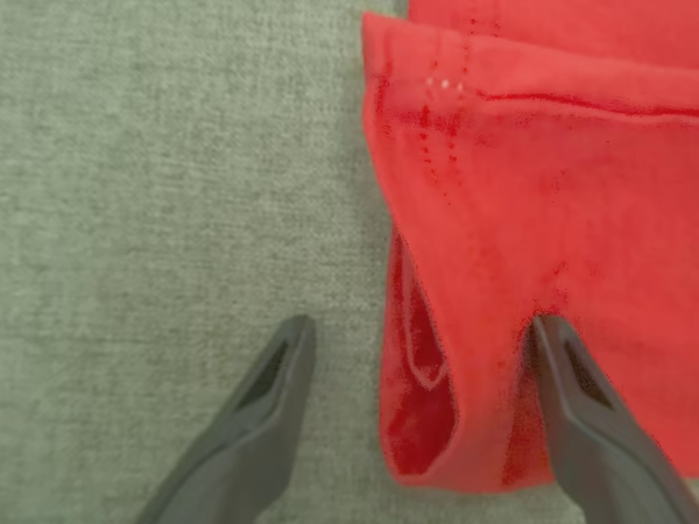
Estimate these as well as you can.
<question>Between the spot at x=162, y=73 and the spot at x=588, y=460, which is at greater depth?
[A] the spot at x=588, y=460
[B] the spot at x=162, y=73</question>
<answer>B</answer>
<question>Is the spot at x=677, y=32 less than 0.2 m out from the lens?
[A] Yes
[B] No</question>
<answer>A</answer>
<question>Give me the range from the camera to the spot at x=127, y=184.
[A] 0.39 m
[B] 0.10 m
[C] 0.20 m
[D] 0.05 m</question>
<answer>B</answer>
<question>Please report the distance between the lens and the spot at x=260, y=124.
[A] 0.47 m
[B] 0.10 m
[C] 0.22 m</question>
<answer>B</answer>
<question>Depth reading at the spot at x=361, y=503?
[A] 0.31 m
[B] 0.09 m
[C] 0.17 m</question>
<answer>B</answer>
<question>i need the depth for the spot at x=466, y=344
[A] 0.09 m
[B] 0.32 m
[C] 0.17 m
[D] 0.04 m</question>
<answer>A</answer>
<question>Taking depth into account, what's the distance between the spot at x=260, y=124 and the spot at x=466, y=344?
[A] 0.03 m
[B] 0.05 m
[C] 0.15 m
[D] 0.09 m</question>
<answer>B</answer>
